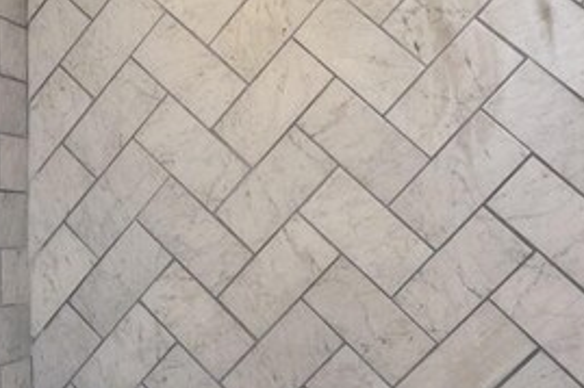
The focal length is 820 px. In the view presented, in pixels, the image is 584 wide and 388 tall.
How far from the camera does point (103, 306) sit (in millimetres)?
2198

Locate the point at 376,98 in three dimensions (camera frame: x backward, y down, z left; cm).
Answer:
(-204, -23, -20)

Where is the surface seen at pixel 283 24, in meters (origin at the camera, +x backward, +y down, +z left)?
(-2.10, -0.43, 0.03)

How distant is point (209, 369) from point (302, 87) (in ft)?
2.52

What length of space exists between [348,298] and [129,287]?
592 millimetres

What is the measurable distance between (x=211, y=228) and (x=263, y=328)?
0.29 m

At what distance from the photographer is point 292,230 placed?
2088 mm

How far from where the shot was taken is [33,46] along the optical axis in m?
2.26

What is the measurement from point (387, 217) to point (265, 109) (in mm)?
410

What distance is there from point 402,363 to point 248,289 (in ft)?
1.38

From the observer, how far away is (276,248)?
6.88ft

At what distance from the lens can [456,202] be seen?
6.56 feet

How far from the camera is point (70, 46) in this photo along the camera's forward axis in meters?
2.24

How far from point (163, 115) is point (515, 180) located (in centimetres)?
89

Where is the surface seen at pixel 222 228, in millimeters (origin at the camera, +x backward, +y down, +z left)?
(-2130, 91, 184)

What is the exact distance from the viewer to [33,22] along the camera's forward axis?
2.26m

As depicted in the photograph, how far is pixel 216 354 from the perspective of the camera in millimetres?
2128

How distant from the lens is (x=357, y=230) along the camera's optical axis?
80.7 inches
